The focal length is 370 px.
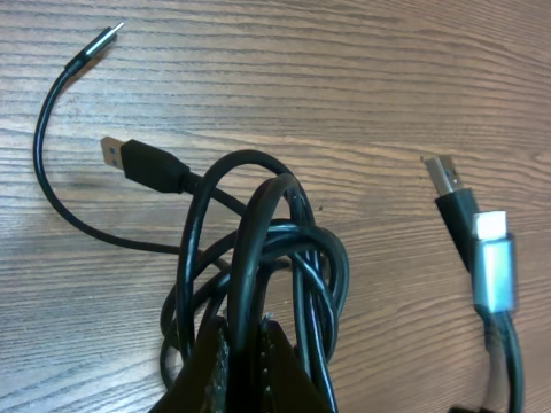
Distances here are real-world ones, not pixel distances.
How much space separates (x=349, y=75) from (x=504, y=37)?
9.34 inches

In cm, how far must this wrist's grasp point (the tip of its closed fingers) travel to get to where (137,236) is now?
19.0

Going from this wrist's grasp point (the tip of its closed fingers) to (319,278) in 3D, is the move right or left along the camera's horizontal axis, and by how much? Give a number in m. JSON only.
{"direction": "right", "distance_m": 0.023}

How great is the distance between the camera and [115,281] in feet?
0.838

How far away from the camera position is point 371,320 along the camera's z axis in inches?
14.84

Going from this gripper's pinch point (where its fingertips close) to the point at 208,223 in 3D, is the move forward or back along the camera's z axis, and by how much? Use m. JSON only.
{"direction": "forward", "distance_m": 0.191}

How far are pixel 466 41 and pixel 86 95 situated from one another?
390 millimetres

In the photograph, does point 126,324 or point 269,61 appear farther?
point 269,61

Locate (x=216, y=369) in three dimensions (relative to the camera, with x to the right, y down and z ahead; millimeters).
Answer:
(-11, 31, 69)

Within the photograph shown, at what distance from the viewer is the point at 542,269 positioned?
52.0cm

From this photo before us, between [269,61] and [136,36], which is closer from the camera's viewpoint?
[136,36]

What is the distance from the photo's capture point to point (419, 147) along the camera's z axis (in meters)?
0.392

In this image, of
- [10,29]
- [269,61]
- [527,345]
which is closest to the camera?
[10,29]

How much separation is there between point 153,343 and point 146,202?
10.5cm

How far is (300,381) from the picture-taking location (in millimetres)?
65

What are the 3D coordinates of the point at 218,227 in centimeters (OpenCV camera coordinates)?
(-4.5, 1.7, 29.1)

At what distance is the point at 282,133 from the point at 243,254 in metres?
0.233

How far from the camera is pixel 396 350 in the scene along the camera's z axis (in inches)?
15.64

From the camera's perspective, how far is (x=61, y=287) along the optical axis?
23.9 cm

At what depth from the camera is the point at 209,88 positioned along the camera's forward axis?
0.279 m

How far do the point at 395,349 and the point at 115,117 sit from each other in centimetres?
34.8

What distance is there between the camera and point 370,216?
1.201ft

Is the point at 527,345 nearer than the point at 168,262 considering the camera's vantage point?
No

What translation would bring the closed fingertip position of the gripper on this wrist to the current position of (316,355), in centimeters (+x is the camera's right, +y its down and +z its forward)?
(2.2, 1.9, 3.9)

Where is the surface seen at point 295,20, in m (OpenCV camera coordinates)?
(0.016, -0.155, 0.311)

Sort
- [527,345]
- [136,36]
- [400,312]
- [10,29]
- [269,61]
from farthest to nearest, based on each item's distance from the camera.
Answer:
[527,345]
[400,312]
[269,61]
[136,36]
[10,29]

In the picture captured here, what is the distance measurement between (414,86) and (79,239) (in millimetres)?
337
